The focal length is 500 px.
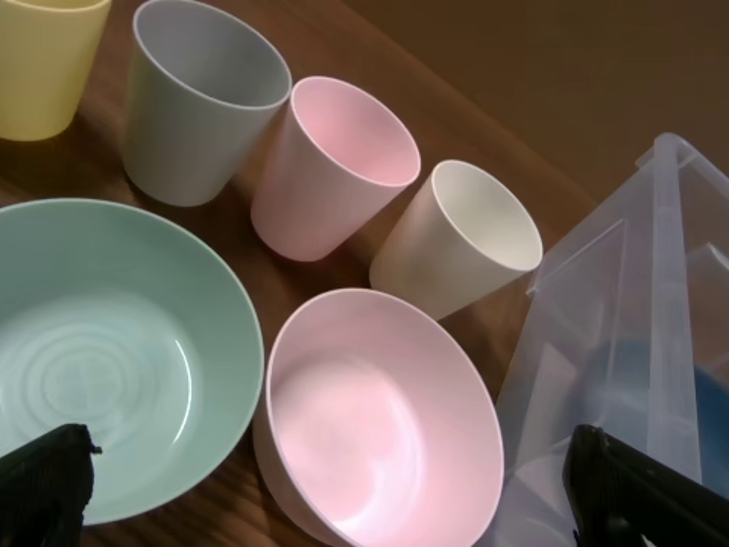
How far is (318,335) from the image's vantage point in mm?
242

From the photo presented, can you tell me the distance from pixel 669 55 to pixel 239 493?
0.569m

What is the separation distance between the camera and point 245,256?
0.900 feet

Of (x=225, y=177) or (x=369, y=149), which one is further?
(x=369, y=149)

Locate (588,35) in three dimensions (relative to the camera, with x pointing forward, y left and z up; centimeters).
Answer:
(52.2, -23.0, 24.6)

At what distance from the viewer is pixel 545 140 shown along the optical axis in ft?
1.955

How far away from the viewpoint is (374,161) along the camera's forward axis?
28.8 cm

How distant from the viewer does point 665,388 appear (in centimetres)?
17.1

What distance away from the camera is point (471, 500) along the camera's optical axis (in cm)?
21.8

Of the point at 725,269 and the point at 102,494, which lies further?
the point at 725,269

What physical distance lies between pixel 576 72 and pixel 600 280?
344 millimetres

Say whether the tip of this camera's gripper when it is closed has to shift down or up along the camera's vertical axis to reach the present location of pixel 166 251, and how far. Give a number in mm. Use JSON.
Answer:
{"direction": "up", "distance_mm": 43}

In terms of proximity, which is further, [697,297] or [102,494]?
[697,297]

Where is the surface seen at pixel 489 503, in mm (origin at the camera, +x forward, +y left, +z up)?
(211, -52, -97)

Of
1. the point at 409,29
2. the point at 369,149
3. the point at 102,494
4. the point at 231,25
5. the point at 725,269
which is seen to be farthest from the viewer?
the point at 409,29

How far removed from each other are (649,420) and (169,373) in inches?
7.29

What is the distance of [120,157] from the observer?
266 millimetres

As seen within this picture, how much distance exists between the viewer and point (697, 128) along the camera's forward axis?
21.55 inches

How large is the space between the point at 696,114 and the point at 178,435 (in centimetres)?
59.6

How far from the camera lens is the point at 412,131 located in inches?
18.29

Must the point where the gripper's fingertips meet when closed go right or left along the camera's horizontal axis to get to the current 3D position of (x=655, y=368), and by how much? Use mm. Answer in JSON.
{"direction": "right", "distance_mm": 110}

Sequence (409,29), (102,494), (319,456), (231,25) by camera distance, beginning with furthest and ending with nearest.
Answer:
(409,29) → (231,25) → (319,456) → (102,494)

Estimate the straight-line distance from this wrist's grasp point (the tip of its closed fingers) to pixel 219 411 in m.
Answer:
0.112

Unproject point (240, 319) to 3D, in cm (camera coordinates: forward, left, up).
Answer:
(19.8, 5.1, -1.9)

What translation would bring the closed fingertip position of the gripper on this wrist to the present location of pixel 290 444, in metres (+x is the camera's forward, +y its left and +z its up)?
(0.128, 0.027, -0.044)

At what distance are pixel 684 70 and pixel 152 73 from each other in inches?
21.10

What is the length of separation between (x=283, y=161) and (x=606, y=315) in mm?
181
